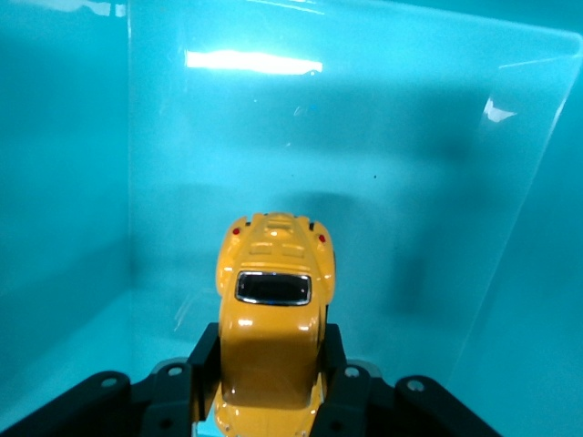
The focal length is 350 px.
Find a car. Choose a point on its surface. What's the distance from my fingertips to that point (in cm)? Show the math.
Where the fingertips would meet: pixel (272, 355), depth ~ 16.4 cm
Car: pixel (271, 320), depth ~ 12.2 cm
Ahead = object depth - fingertip depth = 12.2 - 16.4 = -4.2 cm
Right of the fingertips ~ 0.3 cm
Down from the fingertips ~ -2.9 cm
Distance = sqrt(ahead**2 + right**2 + down**2) = sqrt((-4.2)**2 + 0.3**2 + (-2.9)**2) = 5.1 cm
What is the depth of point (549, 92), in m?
0.172
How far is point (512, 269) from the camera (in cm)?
19.6
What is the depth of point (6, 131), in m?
0.120
